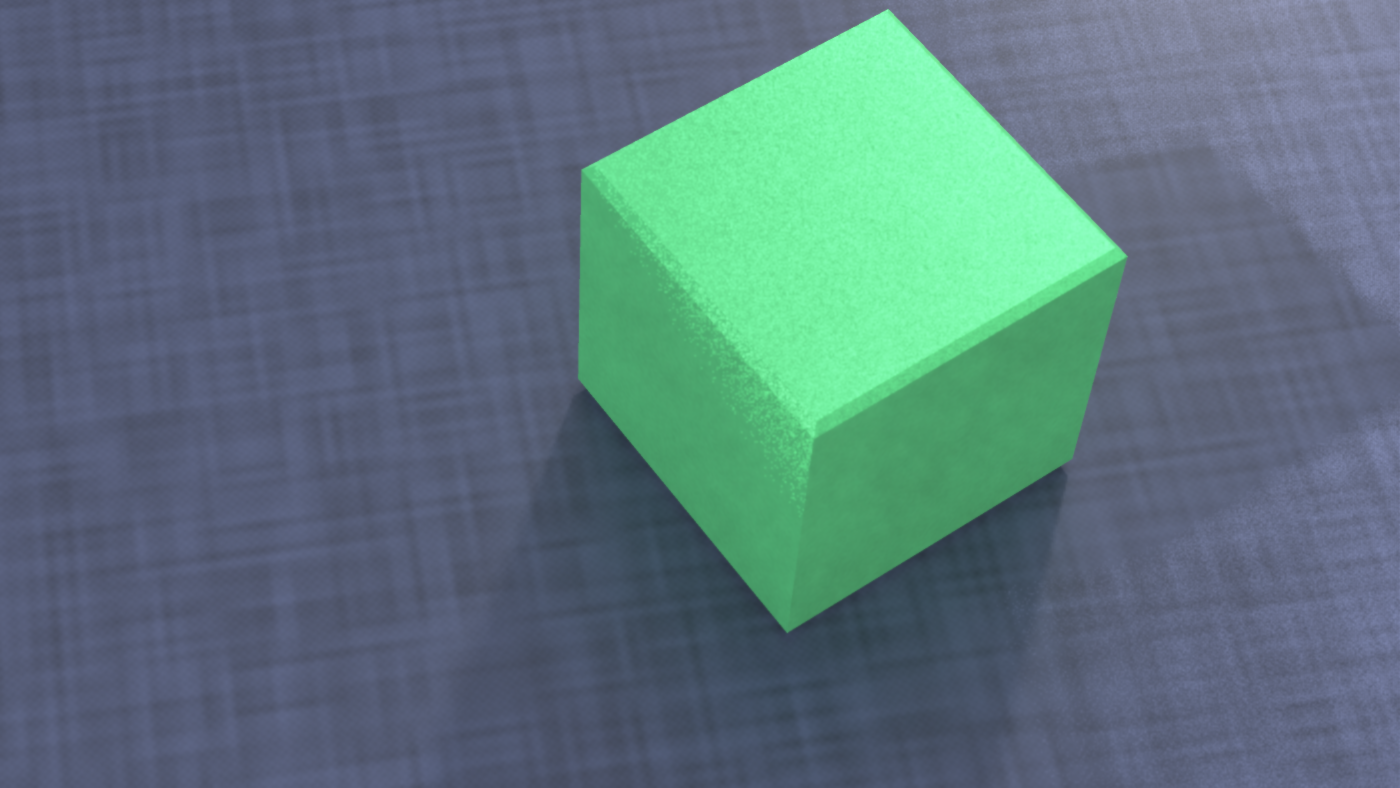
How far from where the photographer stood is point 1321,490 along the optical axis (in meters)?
0.38

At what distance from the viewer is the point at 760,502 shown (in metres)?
0.35

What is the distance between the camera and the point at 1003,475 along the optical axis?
367 millimetres

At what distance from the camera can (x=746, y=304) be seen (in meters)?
0.33

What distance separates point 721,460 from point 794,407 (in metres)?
0.03

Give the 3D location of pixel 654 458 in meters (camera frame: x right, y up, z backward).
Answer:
(-0.006, -0.008, -0.371)

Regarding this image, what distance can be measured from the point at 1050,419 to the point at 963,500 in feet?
0.05

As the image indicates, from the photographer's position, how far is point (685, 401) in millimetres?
353

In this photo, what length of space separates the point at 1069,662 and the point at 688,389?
0.195 feet

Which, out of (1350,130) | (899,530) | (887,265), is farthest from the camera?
(1350,130)

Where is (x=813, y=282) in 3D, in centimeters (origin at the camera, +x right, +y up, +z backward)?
(1.3, 1.3, -33.6)

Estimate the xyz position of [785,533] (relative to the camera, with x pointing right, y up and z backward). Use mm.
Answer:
(10, -17, -346)

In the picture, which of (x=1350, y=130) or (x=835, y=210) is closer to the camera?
(x=835, y=210)

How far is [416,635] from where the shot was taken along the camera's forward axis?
0.36m

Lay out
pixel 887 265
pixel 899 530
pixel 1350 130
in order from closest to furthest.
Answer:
pixel 887 265 < pixel 899 530 < pixel 1350 130

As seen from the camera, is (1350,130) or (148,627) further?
(1350,130)

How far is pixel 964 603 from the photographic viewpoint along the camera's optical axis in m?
0.37

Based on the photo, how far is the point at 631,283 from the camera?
1.146ft

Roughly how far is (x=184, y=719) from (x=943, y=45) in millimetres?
148

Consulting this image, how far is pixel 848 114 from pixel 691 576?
0.06m

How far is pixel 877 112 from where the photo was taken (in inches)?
13.81

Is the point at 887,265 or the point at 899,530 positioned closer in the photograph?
the point at 887,265

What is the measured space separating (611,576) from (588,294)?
0.04m
